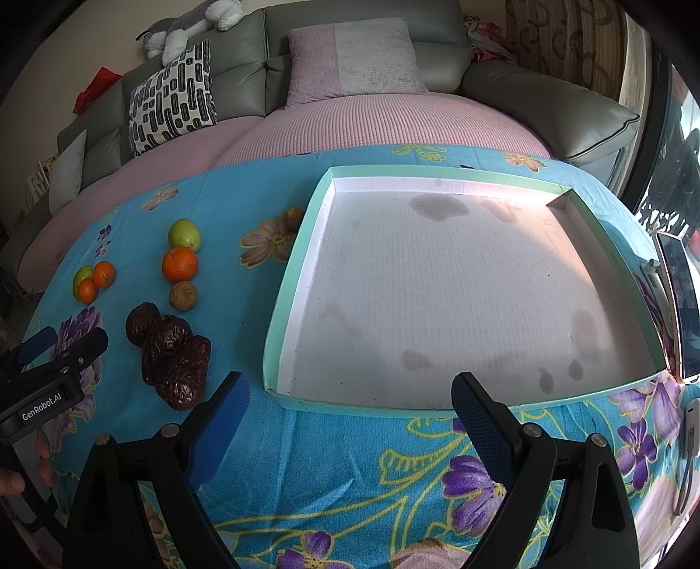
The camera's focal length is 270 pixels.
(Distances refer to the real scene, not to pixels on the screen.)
Euclidean the spot at (331, 279)–the spot at (555, 342):
17.7 cm
camera-to-spot at (406, 313) distance:
18.0 cm
the spot at (390, 505) distance from viewpoint:
11.1 cm
